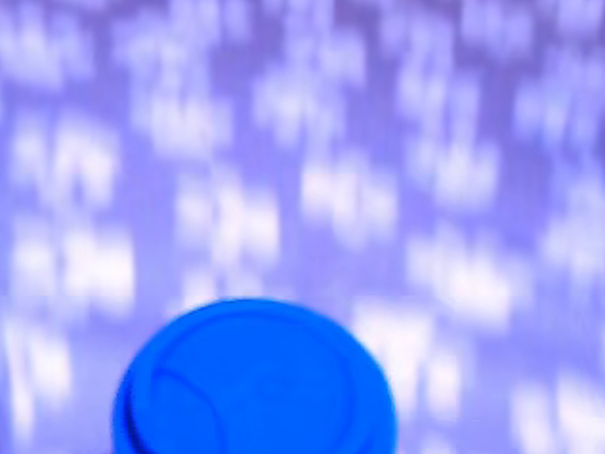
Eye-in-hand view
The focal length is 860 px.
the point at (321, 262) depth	236 millimetres
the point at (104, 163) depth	244 millimetres
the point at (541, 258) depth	262 millimetres
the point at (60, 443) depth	172 millimetres
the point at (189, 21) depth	317 millimetres
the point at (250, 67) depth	304 millimetres
